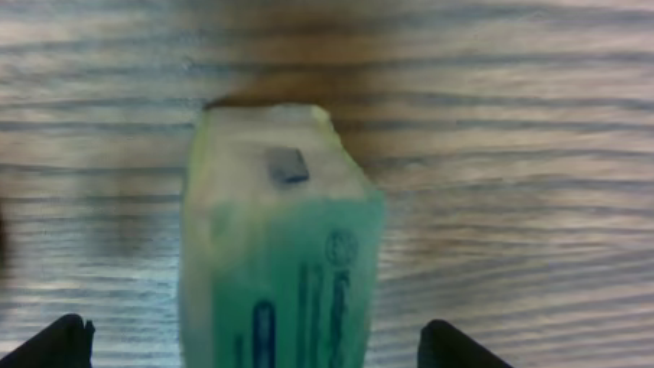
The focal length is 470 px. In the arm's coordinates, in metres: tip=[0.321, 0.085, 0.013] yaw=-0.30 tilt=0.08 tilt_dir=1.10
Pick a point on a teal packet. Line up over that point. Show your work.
Teal packet: at (282, 211)
Spot straight below the gripper: (266, 282)
Offset right in the picture ≈ 0.002 m
Offset up in the picture ≈ 0.041 m
Picture right, in the arm's axes = (cos(yaw), sin(yaw)) = (cos(-0.30), sin(-0.30)) = (0.955, -0.296)
Picture up, in the arm's axes = (-sin(yaw), cos(yaw)) = (0.296, 0.955)
Move = offset right · picture right + offset up · picture up = 0.002 · (0.955, -0.296) + 0.041 · (0.296, 0.955) = (0.014, 0.039) m
Goal = tip + move = (0.321, 0.085) + (0.014, 0.039) = (0.335, 0.124) m
Length of the move = √(0.014² + 0.039²) = 0.041 m
Lined up already (within 0.02 m)? 0.041 ≥ 0.02, so no
